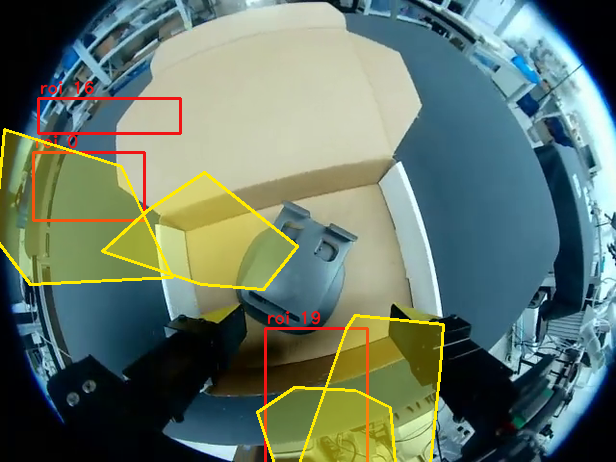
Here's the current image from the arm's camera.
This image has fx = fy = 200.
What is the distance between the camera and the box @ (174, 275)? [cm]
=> 13.3
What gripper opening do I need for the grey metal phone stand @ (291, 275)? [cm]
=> 8.5
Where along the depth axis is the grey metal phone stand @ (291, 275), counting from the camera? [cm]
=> 14.8
